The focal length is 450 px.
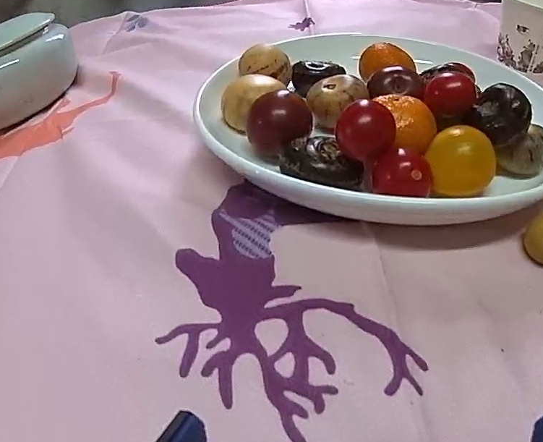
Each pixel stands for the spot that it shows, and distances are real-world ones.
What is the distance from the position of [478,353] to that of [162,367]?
13.2 cm

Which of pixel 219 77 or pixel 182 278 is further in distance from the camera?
pixel 219 77

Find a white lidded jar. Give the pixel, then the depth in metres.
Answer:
(14, 71), 0.344 metres

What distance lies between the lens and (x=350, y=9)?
51.1 cm

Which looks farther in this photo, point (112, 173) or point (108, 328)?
point (112, 173)

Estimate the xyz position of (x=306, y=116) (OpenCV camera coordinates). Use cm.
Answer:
(1.8, -5.9, 24.6)

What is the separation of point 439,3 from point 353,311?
0.538 m

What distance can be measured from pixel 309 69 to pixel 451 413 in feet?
0.846

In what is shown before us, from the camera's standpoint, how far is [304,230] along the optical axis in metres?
0.219

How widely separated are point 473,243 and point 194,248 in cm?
14.2

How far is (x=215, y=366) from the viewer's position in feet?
0.559

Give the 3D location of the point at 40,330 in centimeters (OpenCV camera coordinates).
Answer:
(-11.5, 4.7, 19.2)

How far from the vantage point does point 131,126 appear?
32.6cm

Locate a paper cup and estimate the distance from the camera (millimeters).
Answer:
(533, 30), 336 millimeters

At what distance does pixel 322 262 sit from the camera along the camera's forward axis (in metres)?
0.206

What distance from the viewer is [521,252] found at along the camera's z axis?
0.673 feet

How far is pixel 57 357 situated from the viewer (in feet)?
0.590

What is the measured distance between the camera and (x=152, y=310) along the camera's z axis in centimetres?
19.5

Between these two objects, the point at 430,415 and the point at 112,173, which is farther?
the point at 112,173
